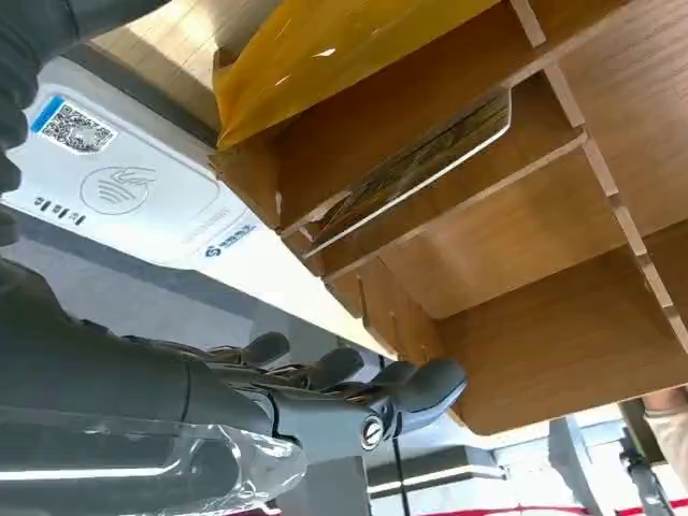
(1) which is deeper the spot at (493,332) or the spot at (229,334)
Solution: The spot at (229,334).
(2) Depth to the spot at (374,174), please. No need to be exact.
Solution: 0.15 m.
(3) Not the pixel distance, the real one: how far is the spot at (374,174) from the spot at (203,245)? No need to be exact.
Solution: 0.13 m.
(4) What's the distance to the spot at (203,245) from the camera position? No need to be exact.
Solution: 0.25 m.
(5) From the viewpoint of this shot, is the spot at (172,165) under 0.3 m away? Return a boolean.
Solution: True
